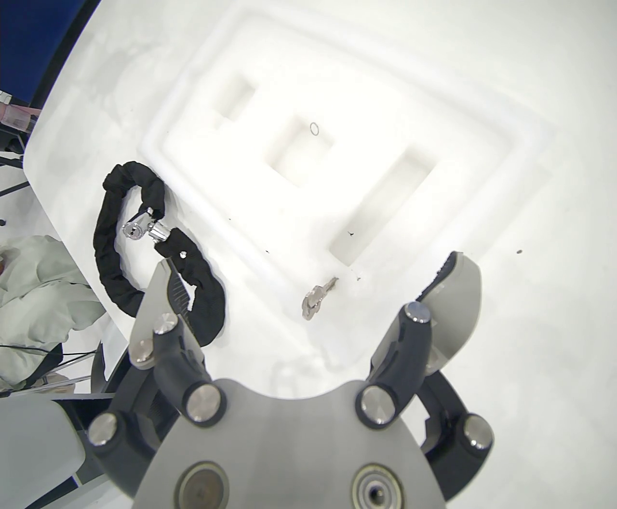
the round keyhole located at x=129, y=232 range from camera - 8.5 in
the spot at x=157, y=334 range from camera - 3.2 in
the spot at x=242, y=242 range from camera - 8.2 in
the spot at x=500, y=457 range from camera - 6.2 in
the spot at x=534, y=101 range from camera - 6.4 in
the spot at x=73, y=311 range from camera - 24.5 in
